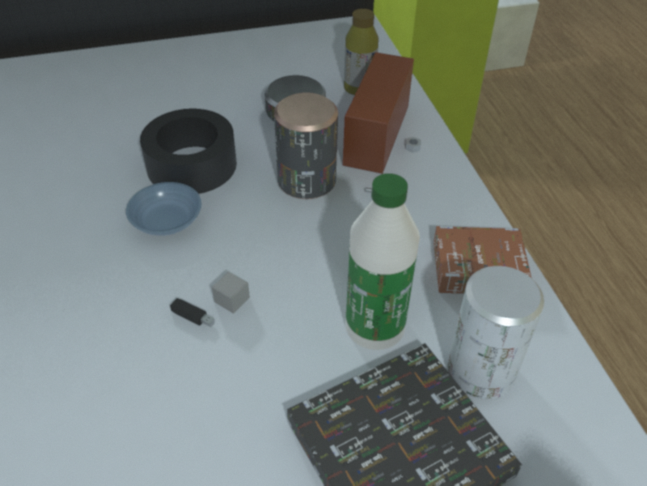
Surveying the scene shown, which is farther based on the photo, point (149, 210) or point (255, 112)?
point (255, 112)

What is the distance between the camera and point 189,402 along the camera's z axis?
0.64m

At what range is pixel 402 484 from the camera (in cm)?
56.1

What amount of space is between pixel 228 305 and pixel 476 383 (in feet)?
0.86

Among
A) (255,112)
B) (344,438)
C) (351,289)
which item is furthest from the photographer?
(255,112)

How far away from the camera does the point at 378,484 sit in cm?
56.1

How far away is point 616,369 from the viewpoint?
1.61 metres

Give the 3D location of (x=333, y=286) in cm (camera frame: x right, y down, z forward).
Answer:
(1.1, 4.7, 74.1)

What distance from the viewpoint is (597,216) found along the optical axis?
6.486 ft

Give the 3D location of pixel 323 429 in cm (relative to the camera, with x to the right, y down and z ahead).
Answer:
(0.0, 16.3, 59.5)

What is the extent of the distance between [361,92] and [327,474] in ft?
1.58

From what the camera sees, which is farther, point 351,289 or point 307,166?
point 307,166

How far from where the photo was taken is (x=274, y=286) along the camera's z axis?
0.74 meters

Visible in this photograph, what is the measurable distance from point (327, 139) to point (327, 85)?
10.26 inches

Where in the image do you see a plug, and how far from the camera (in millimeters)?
[191,313], 699 millimeters

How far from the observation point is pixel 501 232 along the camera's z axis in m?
0.76

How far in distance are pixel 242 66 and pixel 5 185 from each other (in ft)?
1.28

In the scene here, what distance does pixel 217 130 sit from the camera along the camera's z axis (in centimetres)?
85.5

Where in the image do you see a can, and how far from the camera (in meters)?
[494,330], 0.568 meters
